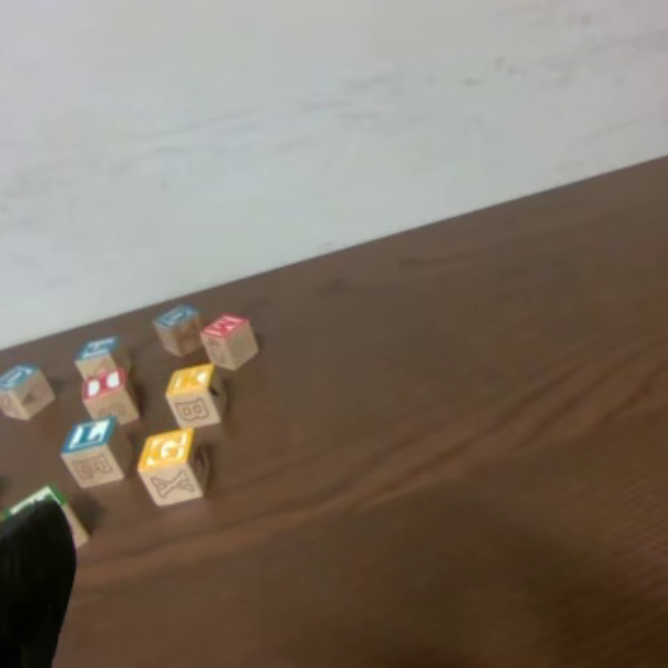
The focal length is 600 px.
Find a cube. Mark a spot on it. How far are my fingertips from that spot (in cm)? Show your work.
Where the fingertips would meet: pixel (362, 552), depth ≈ 9.5 cm
Cube: pixel (173, 462), depth ≈ 34.2 cm
Ahead = object depth - fingertip depth = 34.2 - 9.5 = 24.7 cm
Right of the fingertips ≈ -10.8 cm
Down from the fingertips ≈ 4.0 cm
Straight-line distance = √(ahead² + right² + down²) = √(24.7² + (-10.8)² + 4.0²) = 27.3 cm
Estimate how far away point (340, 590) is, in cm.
28.4
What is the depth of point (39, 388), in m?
0.477
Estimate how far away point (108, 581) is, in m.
0.317
